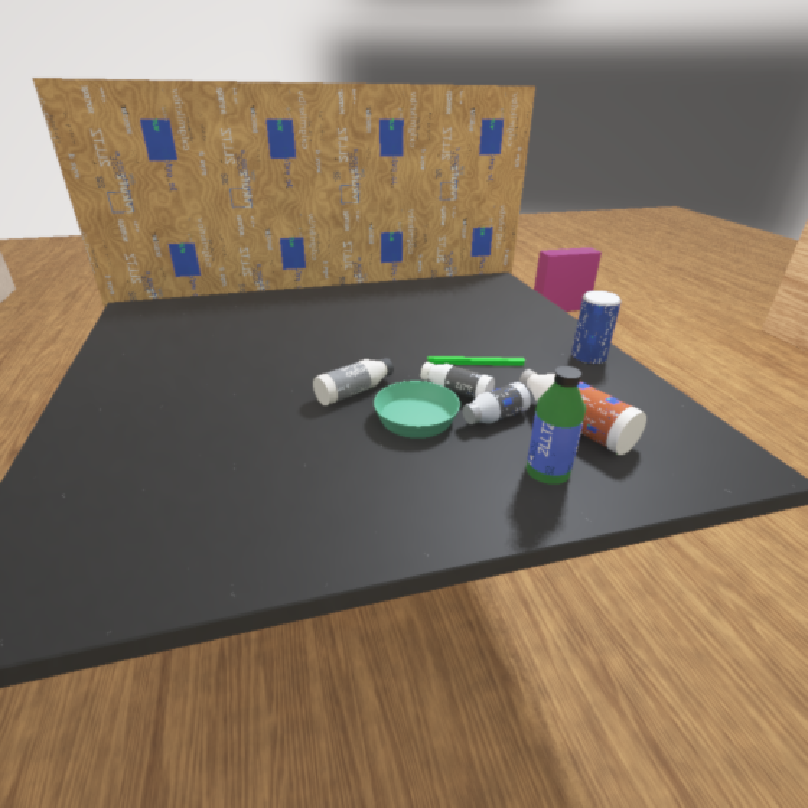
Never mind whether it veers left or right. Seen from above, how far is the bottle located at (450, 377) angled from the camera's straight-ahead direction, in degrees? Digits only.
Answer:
58
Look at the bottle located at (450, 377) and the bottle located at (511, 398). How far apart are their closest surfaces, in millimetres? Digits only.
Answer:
10
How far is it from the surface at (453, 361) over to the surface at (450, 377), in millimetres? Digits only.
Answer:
117
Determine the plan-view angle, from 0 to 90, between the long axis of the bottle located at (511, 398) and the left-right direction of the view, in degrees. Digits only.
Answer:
32
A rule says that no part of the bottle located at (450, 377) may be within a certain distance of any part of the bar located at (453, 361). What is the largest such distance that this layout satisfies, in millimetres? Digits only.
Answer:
56
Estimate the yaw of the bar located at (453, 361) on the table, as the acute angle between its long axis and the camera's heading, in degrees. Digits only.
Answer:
89
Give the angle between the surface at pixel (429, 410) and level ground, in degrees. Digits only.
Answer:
0
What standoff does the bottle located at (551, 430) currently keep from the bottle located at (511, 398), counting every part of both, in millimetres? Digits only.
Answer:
83
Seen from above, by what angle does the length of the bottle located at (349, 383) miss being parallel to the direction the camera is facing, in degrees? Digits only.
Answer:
49
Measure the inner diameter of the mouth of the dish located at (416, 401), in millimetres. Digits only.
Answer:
128
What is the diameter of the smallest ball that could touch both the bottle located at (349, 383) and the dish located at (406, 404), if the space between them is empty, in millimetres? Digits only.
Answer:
37
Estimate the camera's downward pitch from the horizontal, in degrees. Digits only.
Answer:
32
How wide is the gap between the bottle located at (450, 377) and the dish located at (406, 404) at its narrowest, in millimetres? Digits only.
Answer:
19
